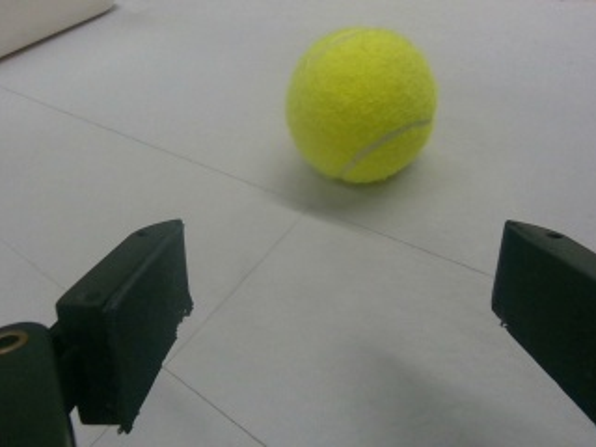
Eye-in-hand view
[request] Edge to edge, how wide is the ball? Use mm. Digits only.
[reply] 63
